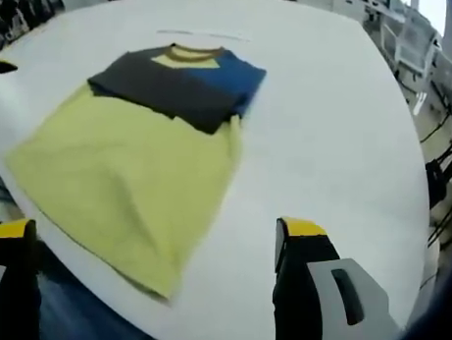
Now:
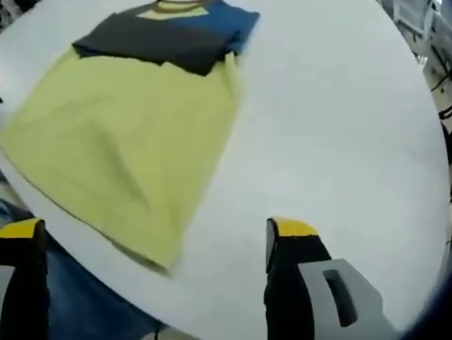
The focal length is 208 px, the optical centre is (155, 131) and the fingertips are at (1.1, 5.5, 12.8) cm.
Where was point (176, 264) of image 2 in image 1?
[176, 295]
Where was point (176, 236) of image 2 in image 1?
[177, 272]
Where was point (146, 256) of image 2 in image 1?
[149, 287]
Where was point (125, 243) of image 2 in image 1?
[129, 274]
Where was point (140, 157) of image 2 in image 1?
[148, 205]
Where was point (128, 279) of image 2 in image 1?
[132, 304]
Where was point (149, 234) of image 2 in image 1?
[153, 269]
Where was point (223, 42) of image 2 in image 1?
[230, 104]
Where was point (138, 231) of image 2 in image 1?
[143, 266]
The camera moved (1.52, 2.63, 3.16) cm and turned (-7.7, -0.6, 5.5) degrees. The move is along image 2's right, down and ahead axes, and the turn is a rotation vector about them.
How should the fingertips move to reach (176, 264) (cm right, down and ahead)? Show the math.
Same point in image 1: (176, 295)
Lens distortion: too large to triangulate
Estimated depth ≈ 13.3 cm
Right of the camera ≈ 1.6 cm
Down from the camera ≈ 10.0 cm
From the fingertips = (right, down, depth) - fingertips = (1.6, 10.0, 13.3) - (1.1, 5.5, 12.8) = (0.5, 4.5, 0.5) cm
Would the fingertips close on that exact spot? no
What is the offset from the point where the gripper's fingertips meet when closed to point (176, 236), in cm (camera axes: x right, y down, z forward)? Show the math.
Same point in image 1: (177, 272)
Lens distortion: too large to triangulate
Estimated depth ≈ 14.5 cm
Right of the camera ≈ 1.7 cm
Down from the camera ≈ 8.0 cm
From the fingertips = (right, down, depth) - fingertips = (1.7, 8.0, 14.5) - (1.1, 5.5, 12.8) = (0.6, 2.5, 1.7) cm
Would the fingertips close on that exact spot? no
